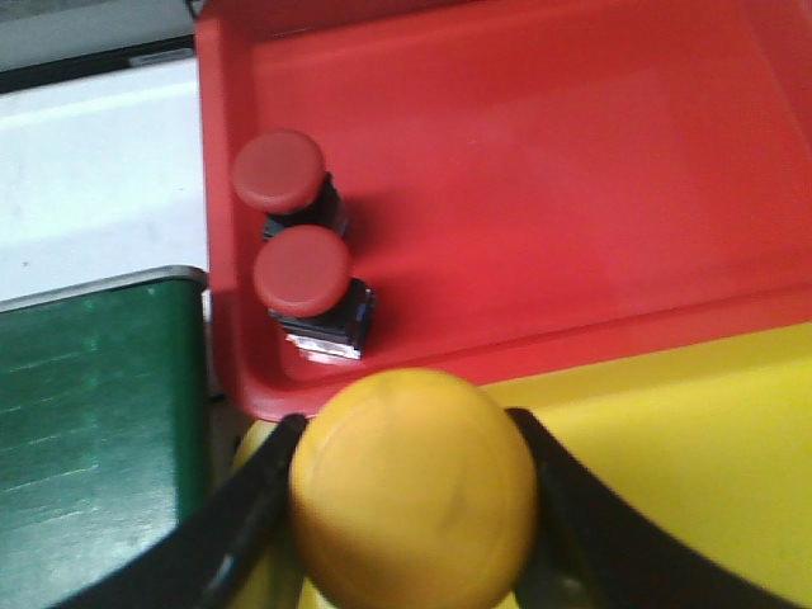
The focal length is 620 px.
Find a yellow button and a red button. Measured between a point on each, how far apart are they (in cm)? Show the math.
Yellow button: pixel (412, 475), depth ≈ 9.3 cm
Red button: pixel (302, 278), depth ≈ 24.3 cm
Difference across the image ≈ 5.1 cm
Depth difference = 24.3 − 9.3 = 15.0 cm
Total distance = √(difference across the image² + depth difference²) = √(5.1² + 15.0²) = 15.8 cm
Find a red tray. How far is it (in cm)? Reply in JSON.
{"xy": [574, 178], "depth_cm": 33.4}
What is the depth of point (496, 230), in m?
0.325
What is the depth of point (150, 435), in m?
0.234
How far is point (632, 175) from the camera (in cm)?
33.2
